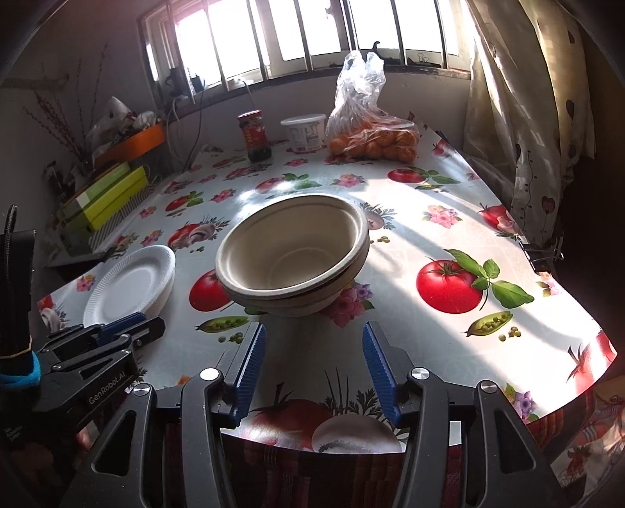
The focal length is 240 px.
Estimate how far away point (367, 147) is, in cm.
45.3
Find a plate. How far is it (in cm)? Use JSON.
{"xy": [137, 283], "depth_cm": 27.0}
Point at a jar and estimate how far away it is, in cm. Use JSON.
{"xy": [250, 122], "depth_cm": 51.5}
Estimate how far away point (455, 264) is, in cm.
22.0
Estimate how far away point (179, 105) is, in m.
0.63
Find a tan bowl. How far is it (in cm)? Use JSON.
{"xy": [296, 244], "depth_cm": 25.1}
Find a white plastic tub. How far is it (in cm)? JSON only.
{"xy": [307, 131], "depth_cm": 52.6}
